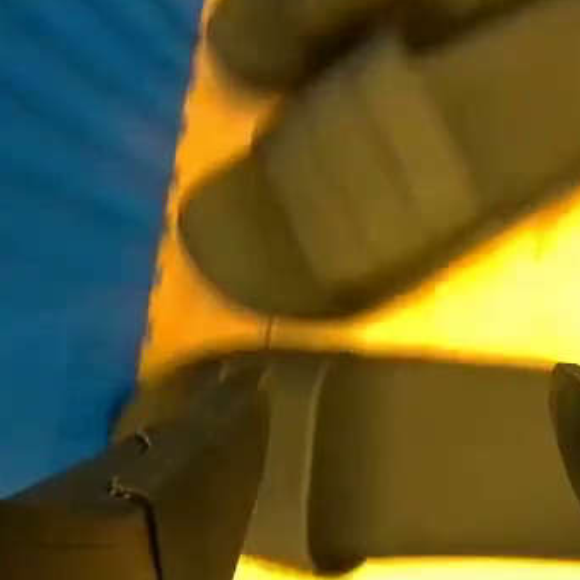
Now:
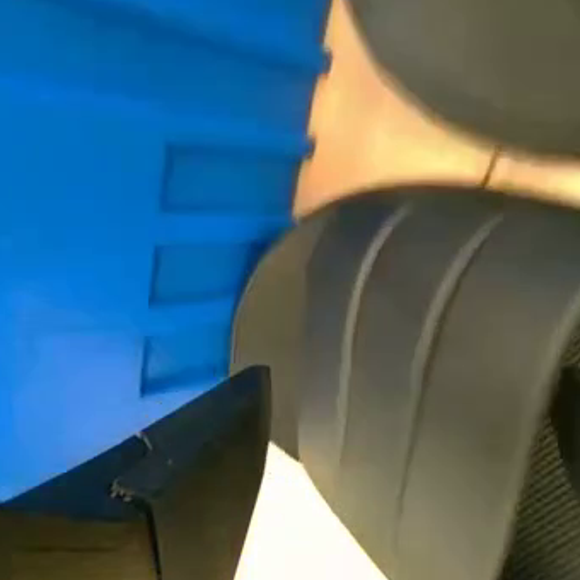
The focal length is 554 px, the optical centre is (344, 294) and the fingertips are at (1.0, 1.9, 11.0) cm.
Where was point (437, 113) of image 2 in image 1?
[233, 302]
